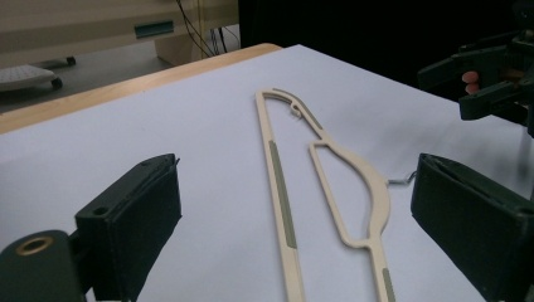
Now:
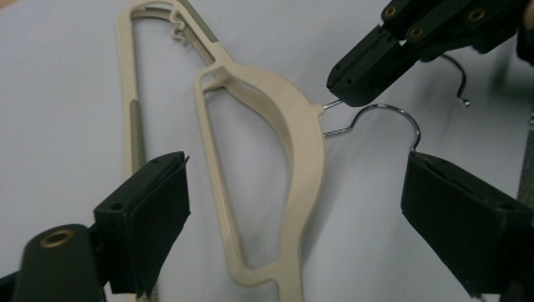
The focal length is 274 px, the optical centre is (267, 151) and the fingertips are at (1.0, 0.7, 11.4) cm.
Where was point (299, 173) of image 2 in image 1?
[376, 200]
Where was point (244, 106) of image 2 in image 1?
[341, 159]
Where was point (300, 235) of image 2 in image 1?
[381, 229]
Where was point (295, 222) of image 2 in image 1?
[379, 220]
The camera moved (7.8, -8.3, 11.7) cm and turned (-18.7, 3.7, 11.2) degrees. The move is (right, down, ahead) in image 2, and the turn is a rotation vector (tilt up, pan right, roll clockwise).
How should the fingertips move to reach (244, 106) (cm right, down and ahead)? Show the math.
Match in image 1: (341, 159)
Lens distortion: small
Without the rotation = (341, 159) rotated by (18.7, -3.7, -11.2) degrees = (317, 54)
Parallax in x = 317 - 244 = 73 px
Pixels from centre = 317 - 267 = 50 px
Depth = (focal length * move right - pixels from centre * move ahead) / parallax = (274 * 7.8 - 50 * 11.7) / 73 = (2137.2 - 585) / 73 = 1552.2 / 73 = 21.3 cm
Right of the camera = (x - centre x) * depth / focal length = (244 - 267) * 21.3 / 274 = -1.8 cm
Down from the camera = (y - centre y) * depth / focal length = (106 - 151) * 21.3 / 274 = -3.5 cm
From the fingertips = (right, down, depth) - fingertips = (-1.8, -3.5, 21.3) - (1.0, 0.7, 11.4) = (-2.8, -4.2, 9.9) cm
Between the fingers? no
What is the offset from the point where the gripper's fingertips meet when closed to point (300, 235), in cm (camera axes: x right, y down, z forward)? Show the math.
Match in image 1: (381, 229)
Lens distortion: small
Without the rotation = (381, 229) rotated by (18.7, -3.7, -11.2) degrees = (362, 117)
Parallax in y = 117 - 235 = -118 px
Pixels from centre = 117 - 151 = -34 px
Depth = (focal length * move down - pixels from centre * move ahead) / parallax = (274 * (-8.3) - (-34) * 11.7) / (-118) = (-2274.2 - (-397.8)) / (-118) = -1876.4 / (-118) = 15.9 cm
Right of the camera = (x - centre x) * depth / focal length = (300 - 267) * 15.9 / 274 = 1.9 cm
Down from the camera = (y - centre y) * depth / focal length = (235 - 151) * 15.9 / 274 = 4.9 cm
From the fingertips = (right, down, depth) - fingertips = (1.9, 4.9, 15.9) - (1.0, 0.7, 11.4) = (0.9, 4.2, 4.5) cm
Between the fingers? no
